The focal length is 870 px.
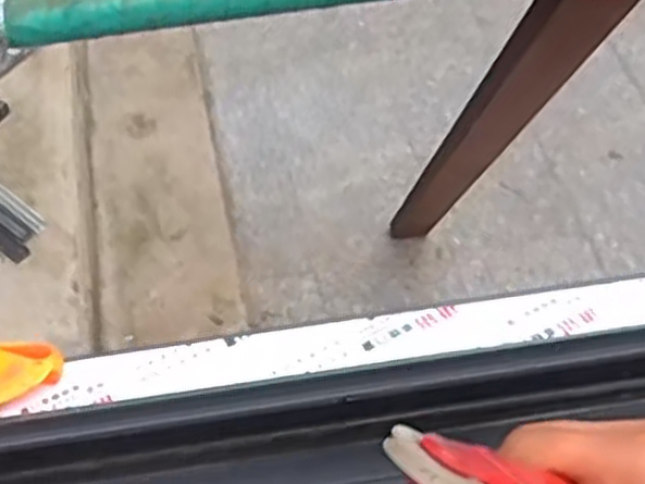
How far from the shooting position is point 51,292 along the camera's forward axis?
5.450 ft

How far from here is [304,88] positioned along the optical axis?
2.478 m

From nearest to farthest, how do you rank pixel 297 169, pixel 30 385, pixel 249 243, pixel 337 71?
1. pixel 30 385
2. pixel 249 243
3. pixel 297 169
4. pixel 337 71

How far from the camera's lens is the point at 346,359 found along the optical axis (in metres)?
0.378

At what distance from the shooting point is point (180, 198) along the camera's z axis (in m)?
2.032

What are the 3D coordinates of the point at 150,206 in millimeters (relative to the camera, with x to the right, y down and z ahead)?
(-401, -84, 2003)

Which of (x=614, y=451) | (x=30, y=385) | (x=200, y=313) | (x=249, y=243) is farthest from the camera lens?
(x=249, y=243)

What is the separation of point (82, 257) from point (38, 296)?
133mm

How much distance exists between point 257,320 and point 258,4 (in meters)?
1.071

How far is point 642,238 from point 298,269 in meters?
0.705

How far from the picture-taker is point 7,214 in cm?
177.1

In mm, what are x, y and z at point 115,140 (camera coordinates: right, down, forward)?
(-511, -250, 2123)

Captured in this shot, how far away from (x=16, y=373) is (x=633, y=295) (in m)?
0.271

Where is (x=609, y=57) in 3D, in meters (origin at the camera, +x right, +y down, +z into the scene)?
(0.755, -0.488, 2.439)

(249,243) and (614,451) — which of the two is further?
(249,243)

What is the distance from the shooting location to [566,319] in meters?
0.393

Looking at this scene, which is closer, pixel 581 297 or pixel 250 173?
pixel 581 297

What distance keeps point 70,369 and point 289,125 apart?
184.9cm

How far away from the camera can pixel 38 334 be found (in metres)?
1.527

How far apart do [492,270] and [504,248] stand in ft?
0.405

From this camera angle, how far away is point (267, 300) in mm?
1780

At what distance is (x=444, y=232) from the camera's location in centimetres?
198.0

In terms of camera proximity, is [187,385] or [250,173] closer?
[187,385]
